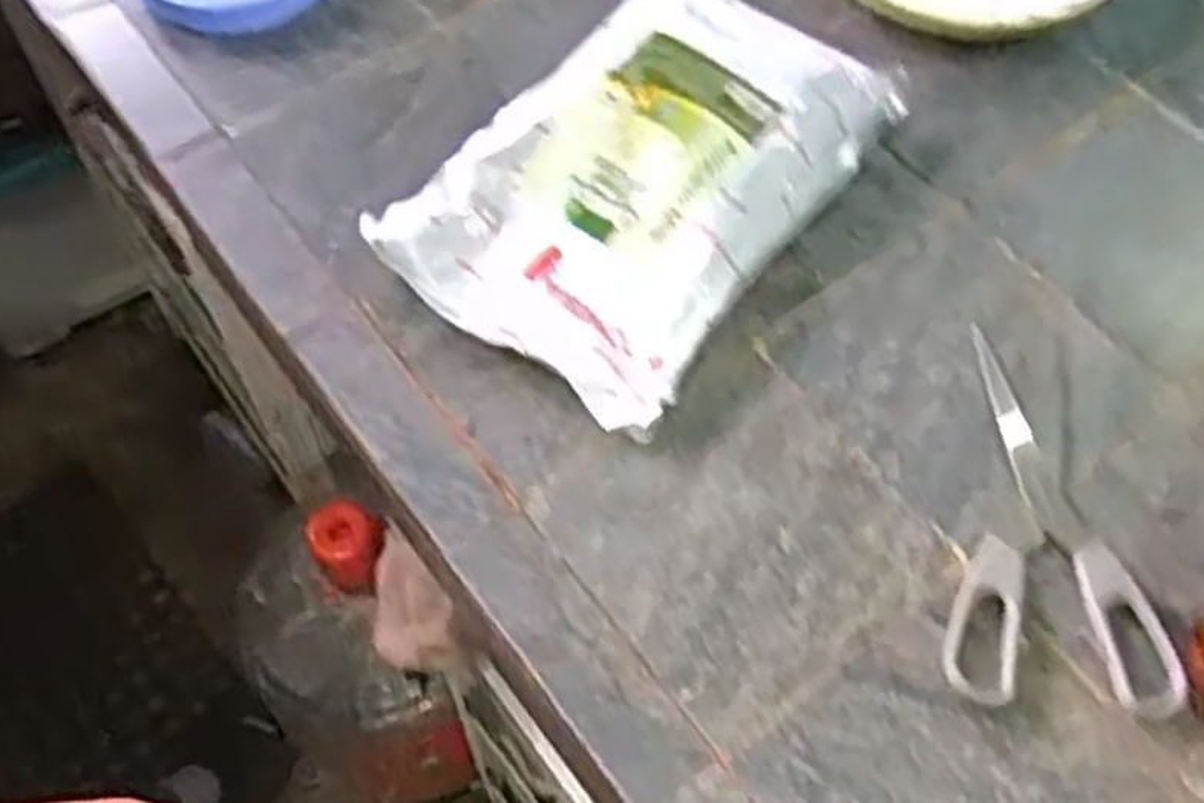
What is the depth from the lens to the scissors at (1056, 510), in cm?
52.8
